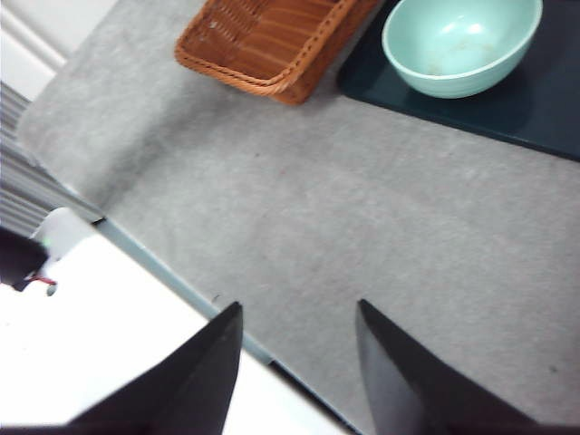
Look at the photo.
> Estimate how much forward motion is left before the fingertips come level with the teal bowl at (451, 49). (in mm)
Approximately 316 millimetres.
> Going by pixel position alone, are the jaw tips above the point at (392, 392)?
Yes.
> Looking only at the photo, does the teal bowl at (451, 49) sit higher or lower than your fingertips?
Higher.
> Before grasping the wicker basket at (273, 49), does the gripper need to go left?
Yes.
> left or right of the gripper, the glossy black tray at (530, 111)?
Right.
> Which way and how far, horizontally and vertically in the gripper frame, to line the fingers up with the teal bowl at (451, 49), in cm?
15 centimetres right, then 8 centimetres up.
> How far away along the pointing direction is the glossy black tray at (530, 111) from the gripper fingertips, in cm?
Approximately 24 centimetres.
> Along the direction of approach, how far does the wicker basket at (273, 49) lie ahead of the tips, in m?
Approximately 0.43 metres.
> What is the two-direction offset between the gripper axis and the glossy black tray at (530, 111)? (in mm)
190 millimetres right, then 31 millimetres up.
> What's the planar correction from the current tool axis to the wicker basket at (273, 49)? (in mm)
29 millimetres left, then 81 millimetres up.
